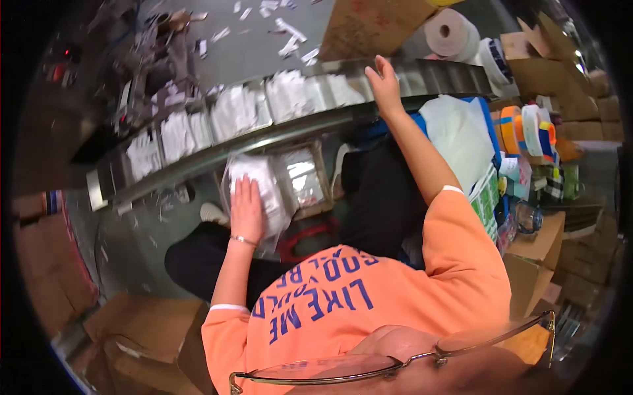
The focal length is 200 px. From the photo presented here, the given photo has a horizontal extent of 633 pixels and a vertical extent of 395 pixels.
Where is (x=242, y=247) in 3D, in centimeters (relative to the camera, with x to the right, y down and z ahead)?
(-15.1, 10.4, 35.5)

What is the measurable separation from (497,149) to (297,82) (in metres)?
0.732

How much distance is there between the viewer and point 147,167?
38.2 centimetres

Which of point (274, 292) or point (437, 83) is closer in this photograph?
point (274, 292)

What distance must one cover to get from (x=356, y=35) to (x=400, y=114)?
1.504ft

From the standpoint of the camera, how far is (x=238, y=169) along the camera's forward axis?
446 millimetres

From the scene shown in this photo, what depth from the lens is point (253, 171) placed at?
0.449m

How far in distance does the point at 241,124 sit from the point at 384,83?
1.049 feet

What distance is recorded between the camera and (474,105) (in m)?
0.487

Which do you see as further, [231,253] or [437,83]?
[437,83]

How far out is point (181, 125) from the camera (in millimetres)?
378

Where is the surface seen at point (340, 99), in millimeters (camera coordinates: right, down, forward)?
(50, -264, 529)

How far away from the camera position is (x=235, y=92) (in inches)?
15.81

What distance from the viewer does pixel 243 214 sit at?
1.269 feet

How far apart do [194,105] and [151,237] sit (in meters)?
0.721

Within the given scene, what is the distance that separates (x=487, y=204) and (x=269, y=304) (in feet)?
2.241

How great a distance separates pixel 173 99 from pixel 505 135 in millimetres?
1319

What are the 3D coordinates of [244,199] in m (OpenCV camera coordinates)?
(-0.165, 0.015, 0.405)

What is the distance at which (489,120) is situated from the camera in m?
0.521

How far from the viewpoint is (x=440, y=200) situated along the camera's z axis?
29.9 centimetres
